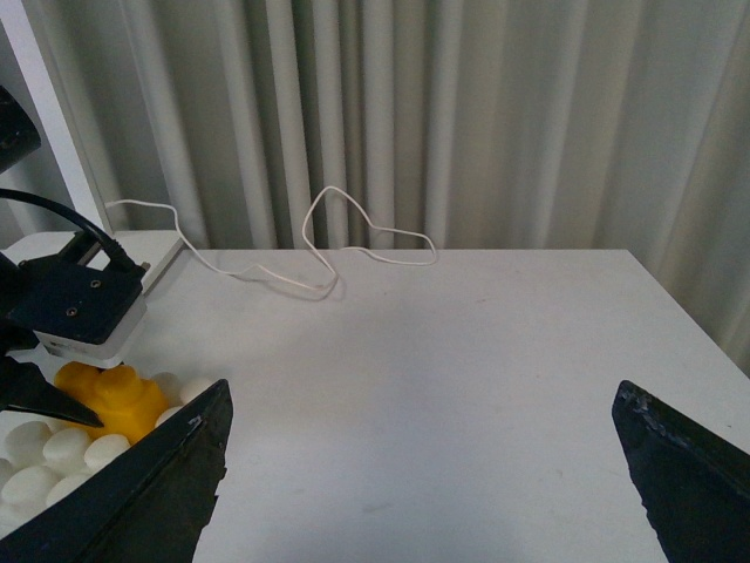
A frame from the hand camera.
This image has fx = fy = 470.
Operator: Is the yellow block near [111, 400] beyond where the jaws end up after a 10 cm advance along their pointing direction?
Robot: Yes
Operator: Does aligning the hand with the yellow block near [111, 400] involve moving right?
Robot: No
